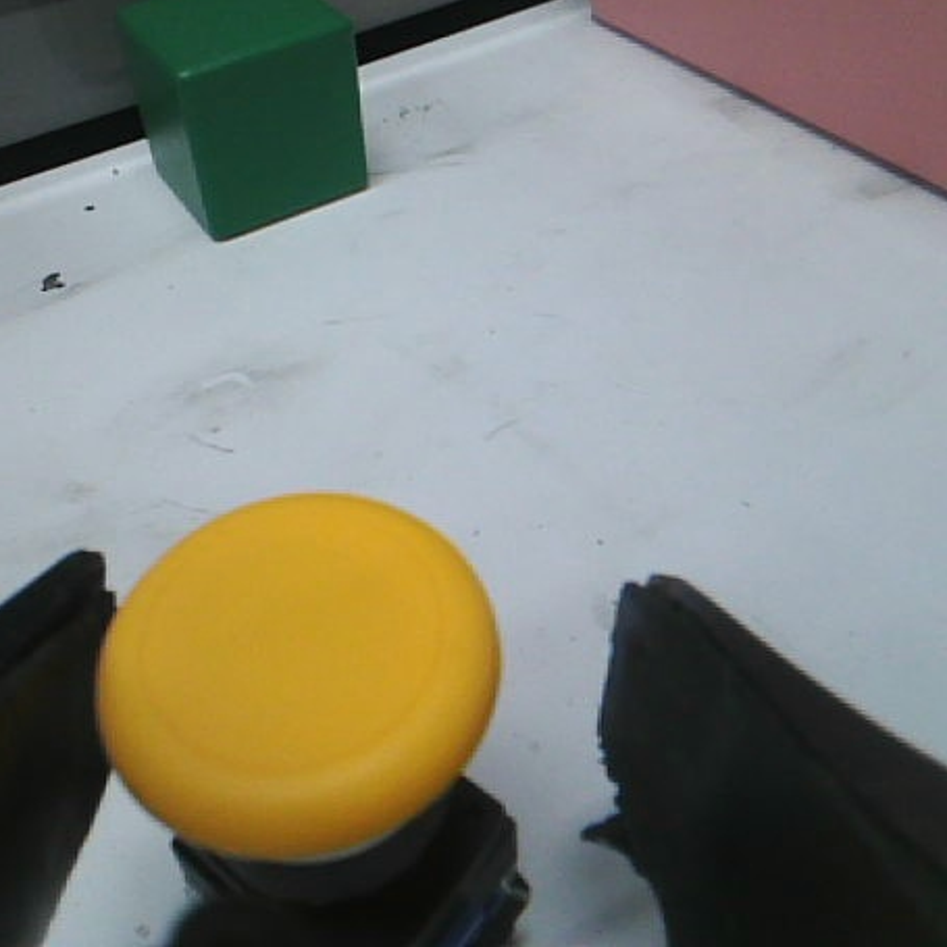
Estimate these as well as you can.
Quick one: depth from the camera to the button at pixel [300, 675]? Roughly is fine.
9 centimetres
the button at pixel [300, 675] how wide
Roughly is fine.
4 centimetres
